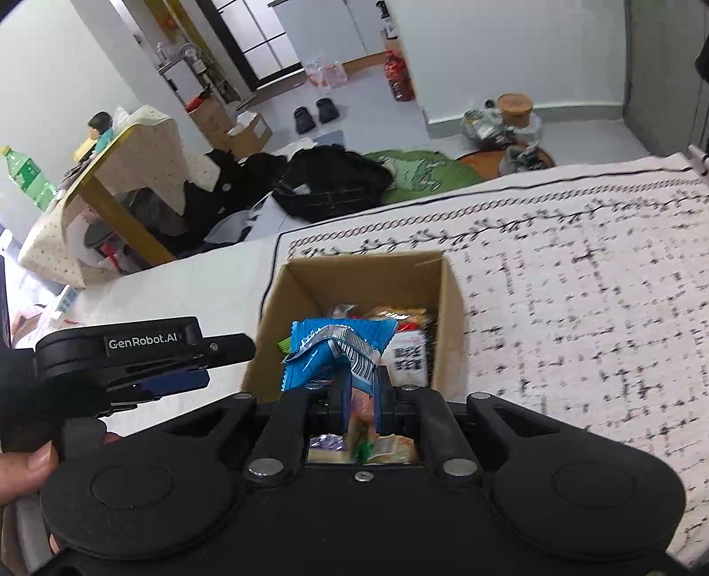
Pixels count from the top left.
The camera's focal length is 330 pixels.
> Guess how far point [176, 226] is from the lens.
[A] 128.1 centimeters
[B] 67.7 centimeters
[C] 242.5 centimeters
[A] 128.1 centimeters
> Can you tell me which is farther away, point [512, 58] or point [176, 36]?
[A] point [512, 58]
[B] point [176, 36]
[B] point [176, 36]
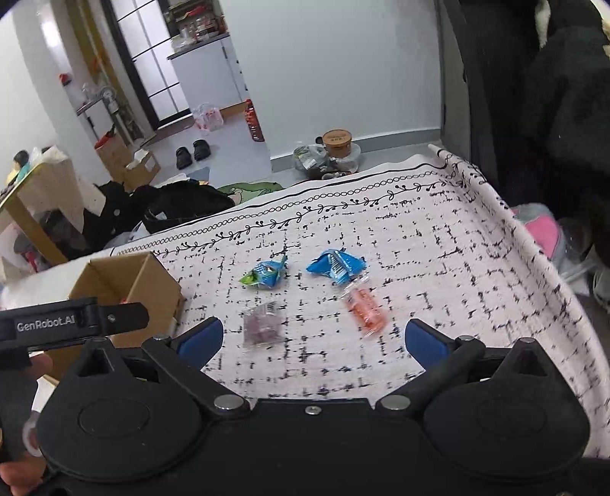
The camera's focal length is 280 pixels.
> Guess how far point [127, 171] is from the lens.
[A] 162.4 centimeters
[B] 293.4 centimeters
[A] 162.4 centimeters
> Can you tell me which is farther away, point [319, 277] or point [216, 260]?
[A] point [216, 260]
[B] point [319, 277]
[A] point [216, 260]
